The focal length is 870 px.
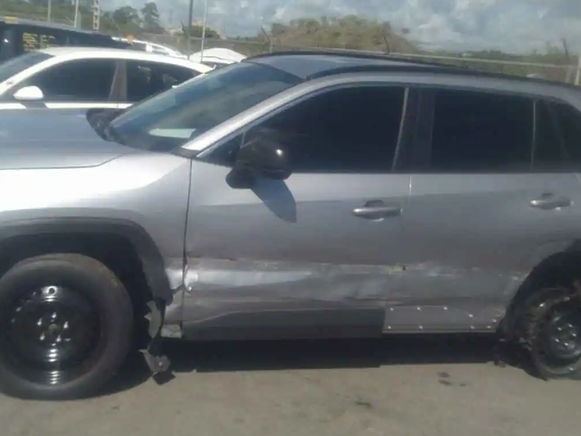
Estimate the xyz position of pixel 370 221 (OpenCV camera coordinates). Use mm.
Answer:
(437, 18, 4733)

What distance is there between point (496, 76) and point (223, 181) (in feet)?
6.49

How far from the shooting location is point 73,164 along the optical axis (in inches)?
171

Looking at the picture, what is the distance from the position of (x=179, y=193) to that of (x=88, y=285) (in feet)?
2.11

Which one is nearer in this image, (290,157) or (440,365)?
(290,157)

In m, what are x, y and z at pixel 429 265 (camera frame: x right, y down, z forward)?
(0.79, 0.27, 4.92)

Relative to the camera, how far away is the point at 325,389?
496cm

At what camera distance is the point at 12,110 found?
560 cm

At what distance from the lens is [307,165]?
4702 mm

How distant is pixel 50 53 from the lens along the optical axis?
8397 mm

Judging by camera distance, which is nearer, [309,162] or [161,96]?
[309,162]

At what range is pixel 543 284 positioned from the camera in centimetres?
536

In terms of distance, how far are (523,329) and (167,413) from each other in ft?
7.43

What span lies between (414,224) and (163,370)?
5.19 feet

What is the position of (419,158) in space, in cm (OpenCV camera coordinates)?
(74, -34, 494)

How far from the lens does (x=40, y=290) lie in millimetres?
4340

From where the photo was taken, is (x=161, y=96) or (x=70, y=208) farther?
(x=161, y=96)

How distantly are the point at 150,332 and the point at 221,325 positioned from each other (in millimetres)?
375

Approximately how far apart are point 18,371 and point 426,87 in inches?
107

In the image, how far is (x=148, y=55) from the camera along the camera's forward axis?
27.9 ft

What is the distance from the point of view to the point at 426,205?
4.86 meters
